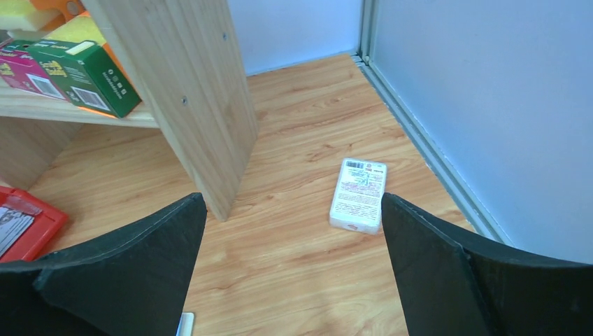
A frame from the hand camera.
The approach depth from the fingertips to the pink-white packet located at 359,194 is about 16.7 cm.
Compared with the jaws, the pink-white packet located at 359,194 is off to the right.
